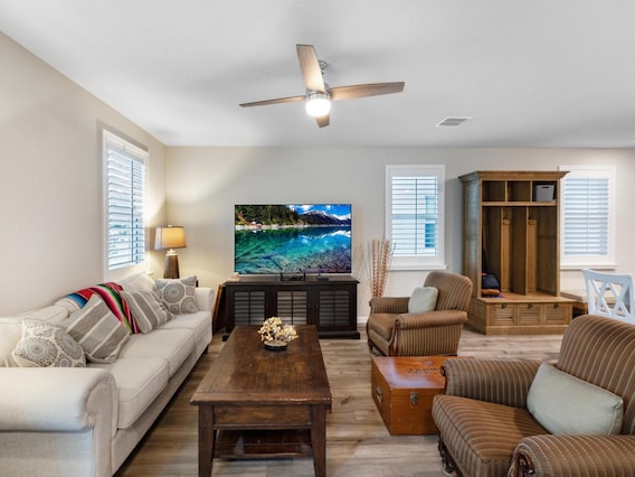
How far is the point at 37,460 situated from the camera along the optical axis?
1550 mm

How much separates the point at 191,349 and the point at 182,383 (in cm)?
32

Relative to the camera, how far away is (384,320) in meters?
3.53

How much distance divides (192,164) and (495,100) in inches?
150

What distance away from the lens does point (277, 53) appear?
2356mm

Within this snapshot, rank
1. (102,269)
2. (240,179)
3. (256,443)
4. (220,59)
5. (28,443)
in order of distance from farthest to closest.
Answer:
(240,179) → (102,269) → (220,59) → (256,443) → (28,443)

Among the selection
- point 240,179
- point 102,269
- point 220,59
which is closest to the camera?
point 220,59

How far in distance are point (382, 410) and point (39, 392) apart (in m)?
2.00

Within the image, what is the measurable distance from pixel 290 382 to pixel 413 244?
11.4 feet

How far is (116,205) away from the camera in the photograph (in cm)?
357

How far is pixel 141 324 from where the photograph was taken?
2899 mm

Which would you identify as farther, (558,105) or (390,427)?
(558,105)

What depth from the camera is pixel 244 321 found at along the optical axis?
14.1 ft

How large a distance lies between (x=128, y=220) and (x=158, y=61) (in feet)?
6.37

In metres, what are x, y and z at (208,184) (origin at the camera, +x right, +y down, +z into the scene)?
(-1.54, -0.76, 4.88)

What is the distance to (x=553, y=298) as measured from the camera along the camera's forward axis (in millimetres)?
4584

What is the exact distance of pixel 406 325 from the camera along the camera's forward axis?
10.4ft

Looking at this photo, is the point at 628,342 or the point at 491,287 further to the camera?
the point at 491,287

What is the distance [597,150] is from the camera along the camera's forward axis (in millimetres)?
5065

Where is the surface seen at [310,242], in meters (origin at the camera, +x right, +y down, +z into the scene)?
(-0.10, 0.05, 4.65)

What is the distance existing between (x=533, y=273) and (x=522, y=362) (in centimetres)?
357

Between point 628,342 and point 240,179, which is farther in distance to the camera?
point 240,179

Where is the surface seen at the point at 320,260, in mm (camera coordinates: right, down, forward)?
(37, 295, 4672)
